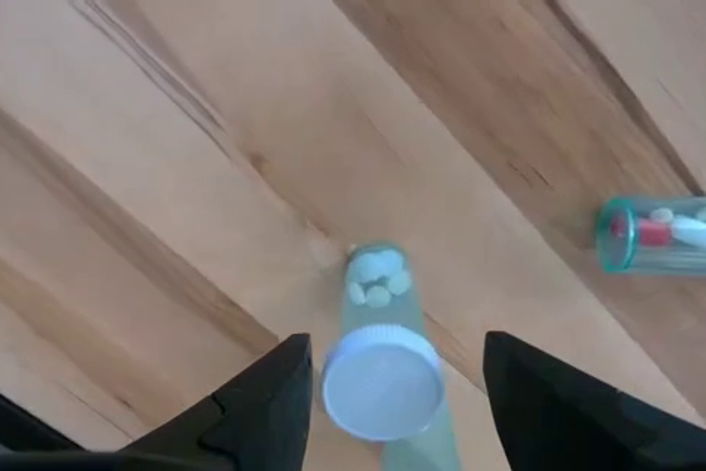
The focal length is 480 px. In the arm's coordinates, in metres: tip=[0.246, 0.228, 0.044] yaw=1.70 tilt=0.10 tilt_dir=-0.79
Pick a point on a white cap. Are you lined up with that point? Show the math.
White cap: at (385, 394)
Where the gripper would land: (405, 350)
Gap right in the image ≈ -0.004 m
Gap up in the image ≈ -0.003 m
Image right, in the arm's axes = (cos(yaw), sin(yaw)) = (cos(1.70), sin(1.70)) = (-0.129, 0.992)
Image up, in the arm's axes = (-sin(yaw), cos(yaw)) = (-0.992, -0.129)
Move = gap right × image right + gap up × image up = -0.004 × (-0.129, 0.992) + (-0.003) × (-0.992, -0.129) = (0.003, -0.004) m
New position = tip + move = (0.246, 0.228) + (0.003, -0.004) = (0.249, 0.224) m
Distance to move = √(0.003² + (-0.004)²) = 0.005 m
Lined up (within 0.02 m)? 0.005 < 0.02, so yes
